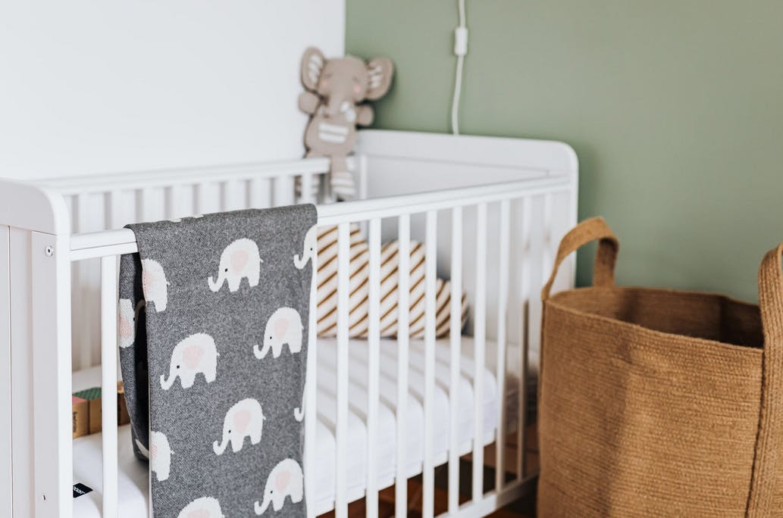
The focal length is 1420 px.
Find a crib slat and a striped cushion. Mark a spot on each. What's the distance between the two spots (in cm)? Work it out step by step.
Crib slat: at (480, 358), depth ≈ 278.1 cm
Striped cushion: at (386, 288), depth ≈ 299.6 cm
Gap in the image plane ≈ 22.6 cm
Depth gap = 299.6 - 278.1 = 21.5 cm
Distance = sqrt(gap in the image plane^2 + depth gap^2) = sqrt(22.6^2 + 21.5^2) = 31.2 cm
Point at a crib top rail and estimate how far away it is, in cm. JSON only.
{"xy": [349, 211], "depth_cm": 243.1}
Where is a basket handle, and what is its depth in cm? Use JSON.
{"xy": [600, 254], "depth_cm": 287.7}
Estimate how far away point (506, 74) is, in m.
3.116
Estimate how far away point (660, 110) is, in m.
2.895
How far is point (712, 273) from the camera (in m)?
2.864
